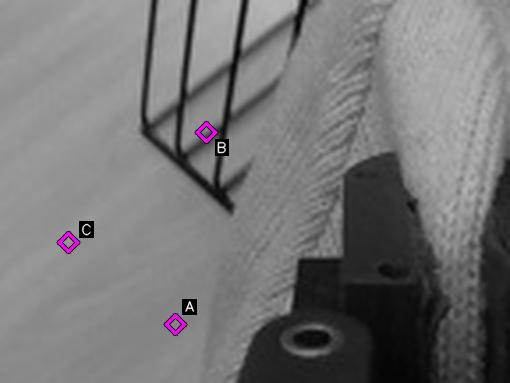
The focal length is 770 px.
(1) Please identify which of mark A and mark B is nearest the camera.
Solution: Mark A.
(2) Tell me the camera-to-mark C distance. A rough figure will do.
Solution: 38 centimetres.
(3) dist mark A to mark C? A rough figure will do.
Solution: 7 centimetres.
